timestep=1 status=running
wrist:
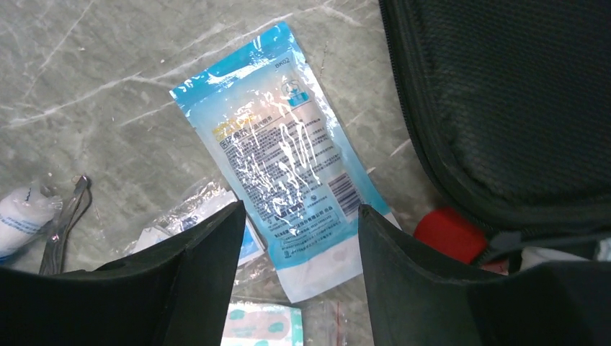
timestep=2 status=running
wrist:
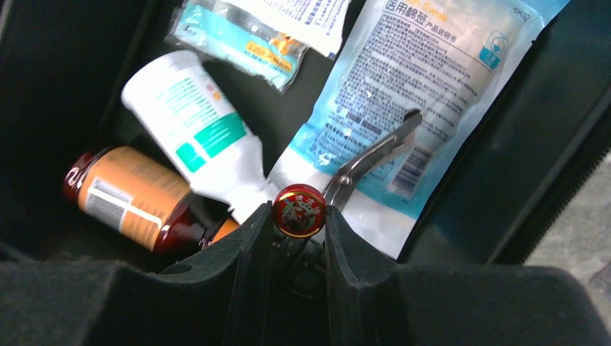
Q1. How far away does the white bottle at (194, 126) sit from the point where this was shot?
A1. 15.4 cm.

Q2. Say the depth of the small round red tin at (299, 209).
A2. 14.3 cm.

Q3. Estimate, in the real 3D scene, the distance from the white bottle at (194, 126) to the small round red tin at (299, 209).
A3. 6.6 cm.

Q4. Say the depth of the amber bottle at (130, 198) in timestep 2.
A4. 16.4 cm.

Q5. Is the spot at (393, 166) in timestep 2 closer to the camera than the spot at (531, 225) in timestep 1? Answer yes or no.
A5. No.

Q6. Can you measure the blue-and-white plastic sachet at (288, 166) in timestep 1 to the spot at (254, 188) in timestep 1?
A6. 2.9 cm.

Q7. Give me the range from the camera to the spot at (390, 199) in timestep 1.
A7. 22.4 cm.

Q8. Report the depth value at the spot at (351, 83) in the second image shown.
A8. 17.4 cm.

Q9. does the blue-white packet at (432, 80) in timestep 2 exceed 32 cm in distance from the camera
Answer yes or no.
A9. No.

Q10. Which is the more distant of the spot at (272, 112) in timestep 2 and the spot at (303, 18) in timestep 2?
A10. The spot at (272, 112) in timestep 2.

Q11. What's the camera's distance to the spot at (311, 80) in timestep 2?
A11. 18.5 cm.

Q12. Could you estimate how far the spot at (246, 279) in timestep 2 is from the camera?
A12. 7.9 cm.

